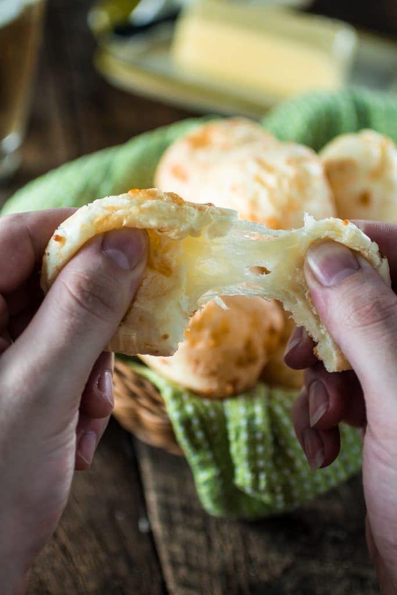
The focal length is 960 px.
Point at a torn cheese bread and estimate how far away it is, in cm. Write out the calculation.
Pixel: (205, 265)
Opposite edges: (46, 250), (389, 281)
Apparent span = sqrt((389 - 46)^2 + (281 - 250)^2) = 344 px
Physical span: about 12.3 cm
Distance = focal length * physical span / apparent span = 960 * 12.3 / 344 = 34.3 cm
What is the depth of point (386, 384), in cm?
31.7
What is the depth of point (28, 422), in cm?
30.7
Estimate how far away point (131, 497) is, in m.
0.45
